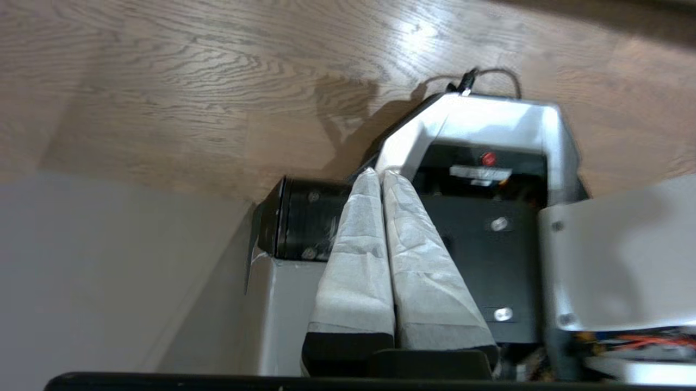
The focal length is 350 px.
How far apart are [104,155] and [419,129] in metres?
0.851

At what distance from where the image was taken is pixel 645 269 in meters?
0.300

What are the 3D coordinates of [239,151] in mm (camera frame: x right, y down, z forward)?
(-303, -137, 967)

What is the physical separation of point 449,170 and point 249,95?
0.544 metres

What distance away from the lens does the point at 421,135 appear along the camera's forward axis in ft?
2.337

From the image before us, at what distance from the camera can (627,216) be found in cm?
32.2

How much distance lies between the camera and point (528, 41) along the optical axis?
3.006 feet

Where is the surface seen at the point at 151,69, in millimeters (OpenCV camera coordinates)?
(-504, -336, 890)

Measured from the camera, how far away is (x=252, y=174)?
0.990 meters

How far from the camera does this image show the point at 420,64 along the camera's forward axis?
0.918 metres

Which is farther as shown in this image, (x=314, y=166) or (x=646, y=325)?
(x=314, y=166)

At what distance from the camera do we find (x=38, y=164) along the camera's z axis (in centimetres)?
96.6

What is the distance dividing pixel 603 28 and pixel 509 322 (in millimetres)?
953

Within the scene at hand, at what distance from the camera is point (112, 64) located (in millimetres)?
885

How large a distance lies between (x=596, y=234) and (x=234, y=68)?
855 millimetres

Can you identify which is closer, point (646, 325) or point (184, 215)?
point (646, 325)

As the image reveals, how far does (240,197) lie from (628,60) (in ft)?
3.693

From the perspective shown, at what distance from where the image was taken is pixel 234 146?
3.157 feet

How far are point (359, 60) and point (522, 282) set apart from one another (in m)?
0.724

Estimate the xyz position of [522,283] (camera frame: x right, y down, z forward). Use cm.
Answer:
(17.2, 8.2, 35.2)
